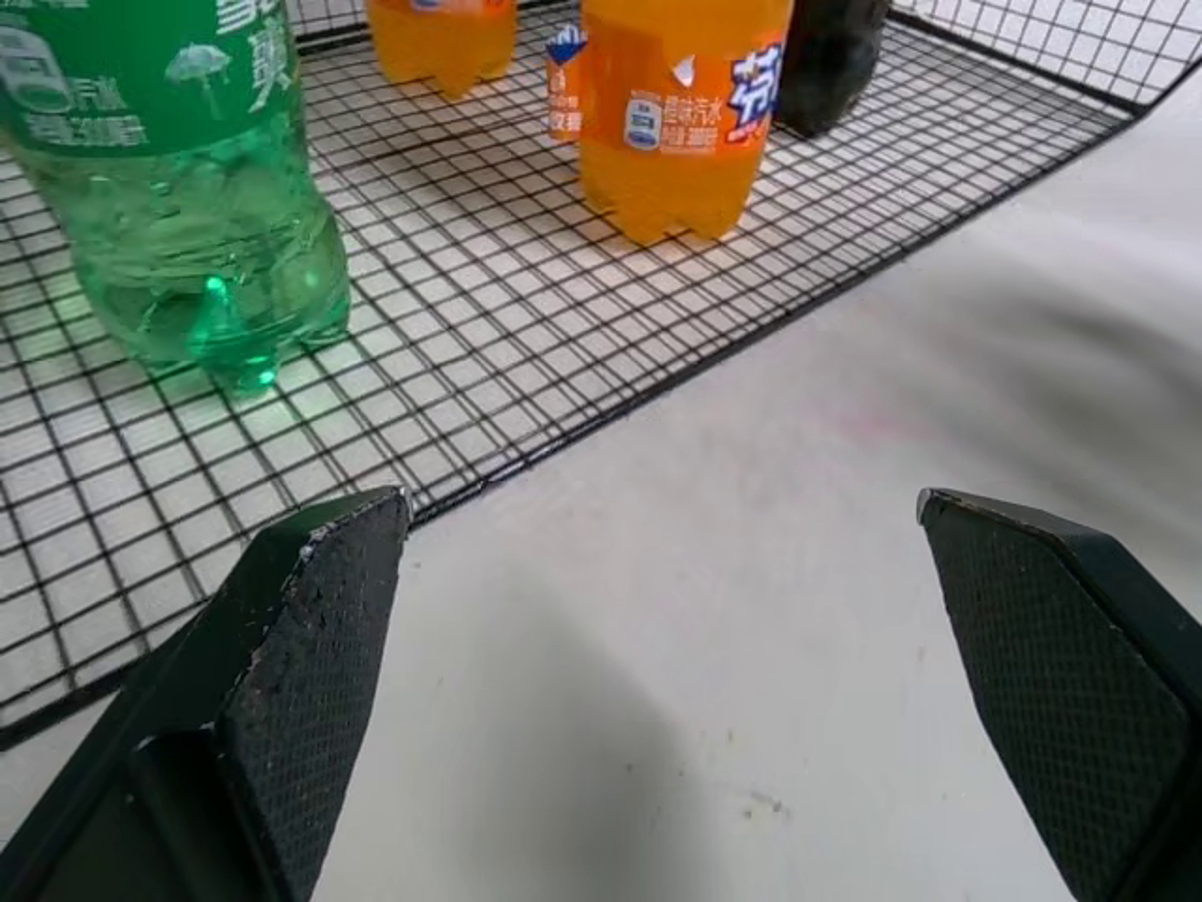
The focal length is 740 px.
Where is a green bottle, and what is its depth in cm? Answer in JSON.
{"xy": [153, 113], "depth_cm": 13.6}
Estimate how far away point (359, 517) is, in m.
0.08
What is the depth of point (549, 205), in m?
0.27
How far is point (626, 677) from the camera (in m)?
0.14
